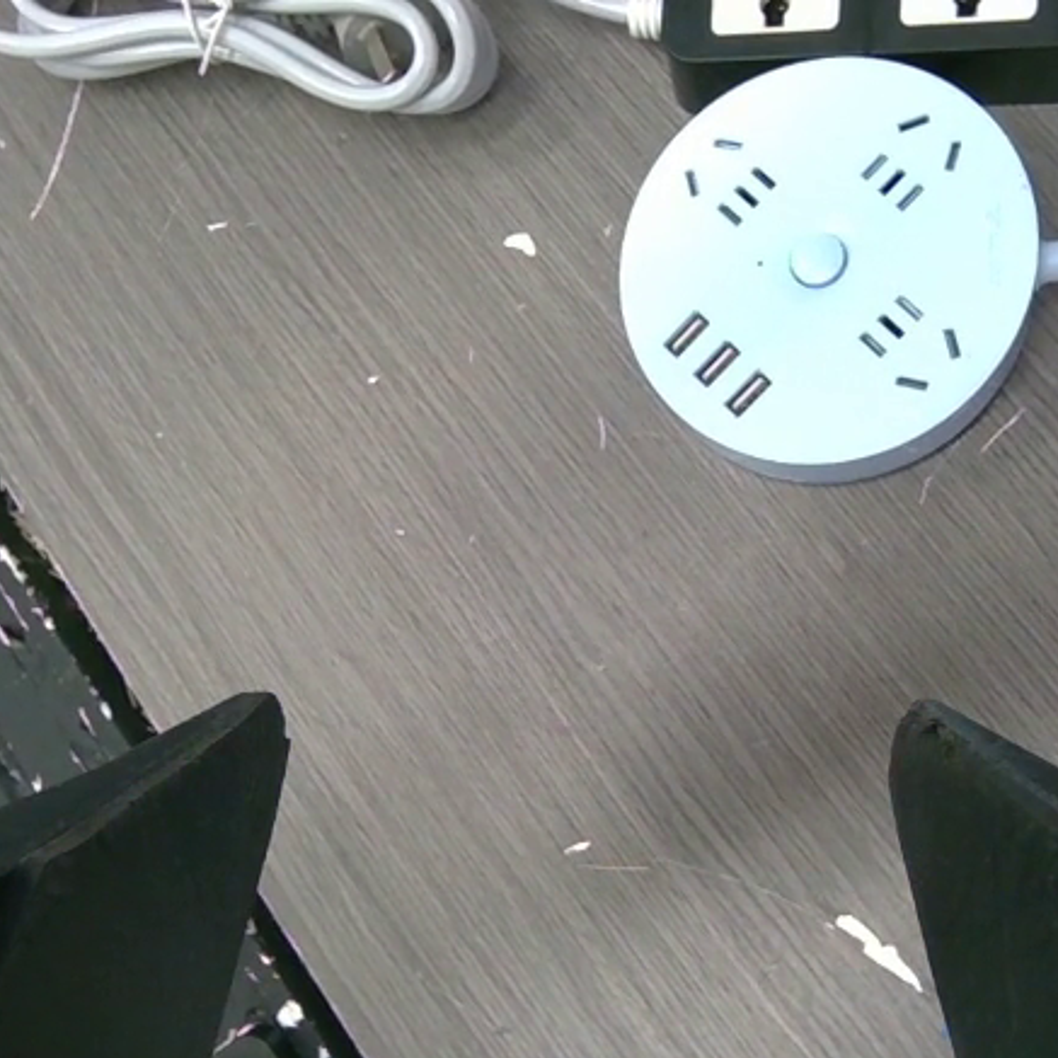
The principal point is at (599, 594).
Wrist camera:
Question: Express the location of the white socket strip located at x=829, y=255 relative to the camera as a 3D vector in inches, with the axes being x right, y down, z forward.
Answer: (2.3, -3.4, 10.6)

Question: Give the position of the black adapter in the camera frame (x right, y down, z forward), in inches.
Answer: (4.3, -5.5, 10.4)

